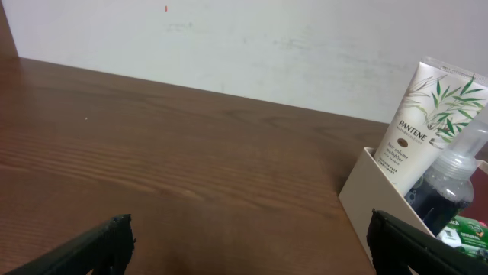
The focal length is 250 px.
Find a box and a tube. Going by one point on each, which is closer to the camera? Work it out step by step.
Box: pixel (368, 192), depth: about 29.9 cm
Tube: pixel (444, 99), depth: about 23.5 cm
Comparison: 23.5 < 29.9
Closer: tube
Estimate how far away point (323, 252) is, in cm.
28.5
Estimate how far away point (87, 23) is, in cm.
53.7
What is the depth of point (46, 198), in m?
0.280
